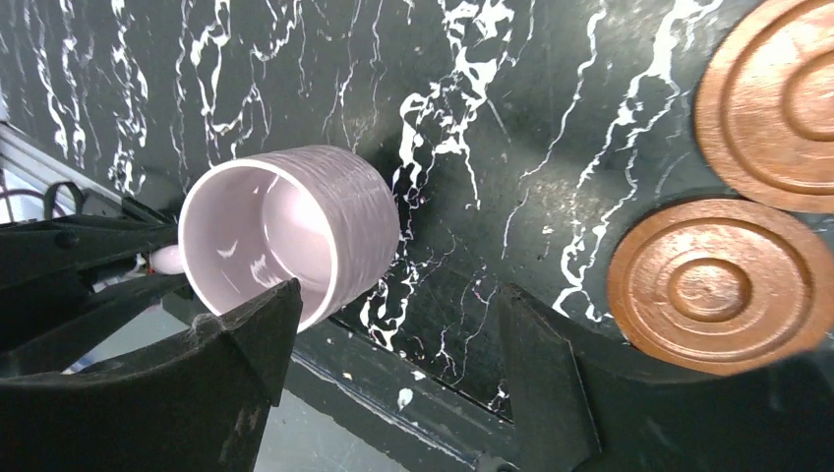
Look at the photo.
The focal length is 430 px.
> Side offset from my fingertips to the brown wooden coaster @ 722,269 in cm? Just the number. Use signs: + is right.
17.9
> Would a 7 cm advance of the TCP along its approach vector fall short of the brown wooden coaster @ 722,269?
No
